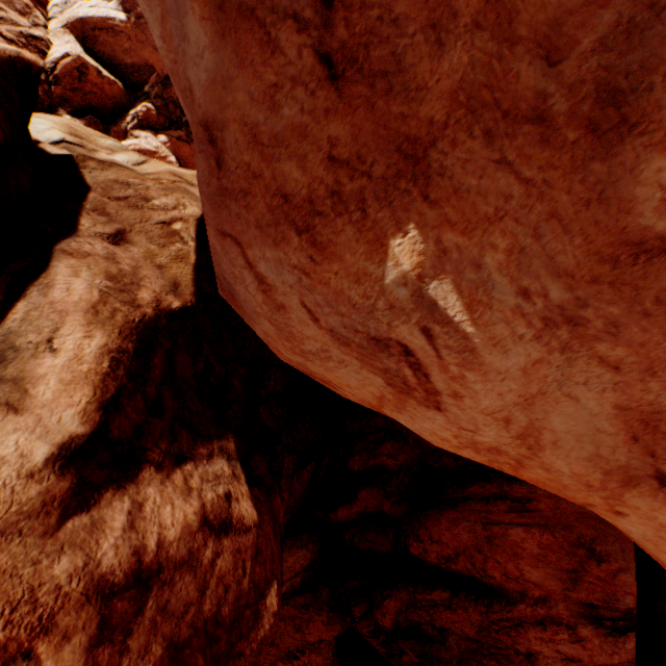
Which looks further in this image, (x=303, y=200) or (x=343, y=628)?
(x=343, y=628)

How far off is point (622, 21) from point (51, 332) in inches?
267

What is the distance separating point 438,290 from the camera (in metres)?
3.03

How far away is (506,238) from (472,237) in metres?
0.28

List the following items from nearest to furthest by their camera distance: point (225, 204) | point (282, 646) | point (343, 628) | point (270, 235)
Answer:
point (270, 235) → point (225, 204) → point (282, 646) → point (343, 628)

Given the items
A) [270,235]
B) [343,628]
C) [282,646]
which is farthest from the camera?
[343,628]

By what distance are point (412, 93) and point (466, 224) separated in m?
1.18

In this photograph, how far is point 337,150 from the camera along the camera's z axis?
122 inches

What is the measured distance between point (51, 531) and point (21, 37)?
79.6 feet

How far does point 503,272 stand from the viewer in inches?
116

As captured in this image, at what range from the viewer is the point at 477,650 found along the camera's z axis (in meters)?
7.21

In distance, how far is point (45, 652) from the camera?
3.29 meters

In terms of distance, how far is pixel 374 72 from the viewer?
2.86m

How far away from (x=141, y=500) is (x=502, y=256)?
5554 mm

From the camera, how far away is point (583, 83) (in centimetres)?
261

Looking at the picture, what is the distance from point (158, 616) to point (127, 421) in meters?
2.61

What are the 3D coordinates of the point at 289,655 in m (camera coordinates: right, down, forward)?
(-1.42, 10.62, 10.98)

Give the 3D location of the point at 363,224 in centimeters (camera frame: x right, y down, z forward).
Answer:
(29, -102, 313)

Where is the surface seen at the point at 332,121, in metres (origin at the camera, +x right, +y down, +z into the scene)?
(0.00, -1.96, 3.07)

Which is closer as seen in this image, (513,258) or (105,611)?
(513,258)

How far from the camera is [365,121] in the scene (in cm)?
296

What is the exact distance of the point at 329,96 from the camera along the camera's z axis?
3053mm

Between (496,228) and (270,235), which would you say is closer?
(496,228)
